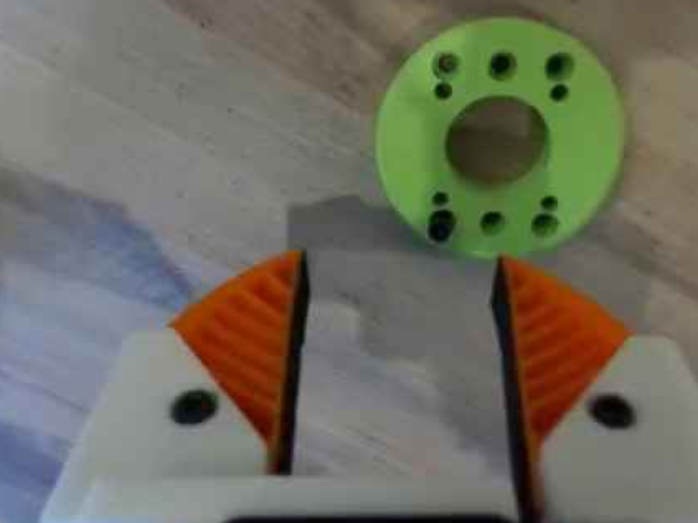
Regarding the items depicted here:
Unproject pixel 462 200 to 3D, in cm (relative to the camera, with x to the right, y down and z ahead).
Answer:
(4.3, -2.3, 22.4)

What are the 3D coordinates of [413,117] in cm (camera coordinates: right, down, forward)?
(2.3, -5.2, 21.5)

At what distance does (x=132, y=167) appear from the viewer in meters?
0.261

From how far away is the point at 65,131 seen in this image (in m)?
0.260

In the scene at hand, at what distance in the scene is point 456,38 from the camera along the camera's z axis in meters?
0.203

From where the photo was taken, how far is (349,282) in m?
0.266

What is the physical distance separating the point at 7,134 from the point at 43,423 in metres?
0.150

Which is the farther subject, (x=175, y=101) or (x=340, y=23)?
(x=175, y=101)

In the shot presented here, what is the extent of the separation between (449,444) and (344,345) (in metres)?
0.073

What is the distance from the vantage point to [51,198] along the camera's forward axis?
27.3 cm

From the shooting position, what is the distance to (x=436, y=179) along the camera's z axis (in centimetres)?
22.1

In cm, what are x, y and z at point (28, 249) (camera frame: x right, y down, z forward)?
(-14.5, -0.5, 28.5)

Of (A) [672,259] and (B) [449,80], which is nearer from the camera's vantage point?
(B) [449,80]

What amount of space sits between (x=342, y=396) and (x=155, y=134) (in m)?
0.144

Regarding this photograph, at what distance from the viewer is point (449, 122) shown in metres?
0.213

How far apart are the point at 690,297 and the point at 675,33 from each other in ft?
0.350

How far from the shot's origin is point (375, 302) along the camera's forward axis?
0.877 feet

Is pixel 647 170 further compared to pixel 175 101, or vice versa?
pixel 175 101

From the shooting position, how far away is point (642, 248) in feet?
0.782

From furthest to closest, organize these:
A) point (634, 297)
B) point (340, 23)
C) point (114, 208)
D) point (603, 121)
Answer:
point (114, 208), point (634, 297), point (340, 23), point (603, 121)

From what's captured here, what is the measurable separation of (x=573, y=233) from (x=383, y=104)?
94 mm

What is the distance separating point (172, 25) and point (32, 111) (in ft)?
0.240

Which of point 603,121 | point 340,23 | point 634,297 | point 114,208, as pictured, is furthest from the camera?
point 114,208
